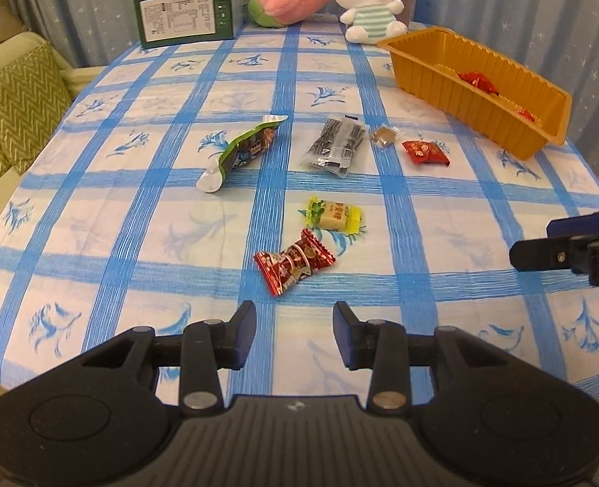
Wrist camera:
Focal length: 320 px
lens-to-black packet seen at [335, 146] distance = 30.0 centimeters.
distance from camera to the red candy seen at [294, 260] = 23.7 centimeters.
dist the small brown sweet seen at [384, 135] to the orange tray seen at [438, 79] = 12.2 centimeters.
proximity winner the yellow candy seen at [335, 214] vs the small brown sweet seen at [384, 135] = The yellow candy.
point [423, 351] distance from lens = 8.9 centimeters.
